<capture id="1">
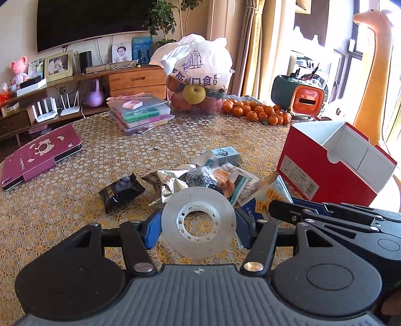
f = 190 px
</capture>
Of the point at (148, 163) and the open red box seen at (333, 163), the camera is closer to the open red box seen at (333, 163).
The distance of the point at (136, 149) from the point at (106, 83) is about 1.299 m.
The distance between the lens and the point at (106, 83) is 1.331 m.
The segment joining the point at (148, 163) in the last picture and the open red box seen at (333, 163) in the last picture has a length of 0.342 m.
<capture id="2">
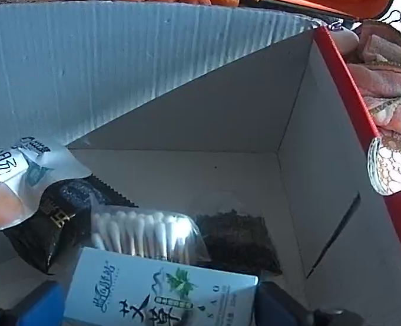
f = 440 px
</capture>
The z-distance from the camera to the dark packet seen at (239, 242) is 0.215 m.
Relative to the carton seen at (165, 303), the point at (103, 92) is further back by 0.119 m.
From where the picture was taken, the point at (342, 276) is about 0.197 m away.
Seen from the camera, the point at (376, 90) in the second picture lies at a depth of 0.345 m.
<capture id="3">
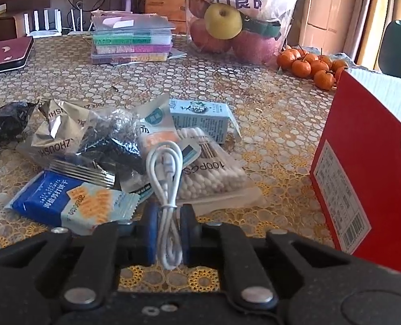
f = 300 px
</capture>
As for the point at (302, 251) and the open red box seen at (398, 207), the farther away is the open red box seen at (398, 207).
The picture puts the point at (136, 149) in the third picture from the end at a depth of 0.409 m.
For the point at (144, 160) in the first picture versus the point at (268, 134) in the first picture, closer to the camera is the point at (144, 160) in the first picture.
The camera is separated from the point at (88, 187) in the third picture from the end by 0.304 m.
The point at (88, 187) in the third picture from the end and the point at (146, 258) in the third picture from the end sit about 0.303 m from each other.
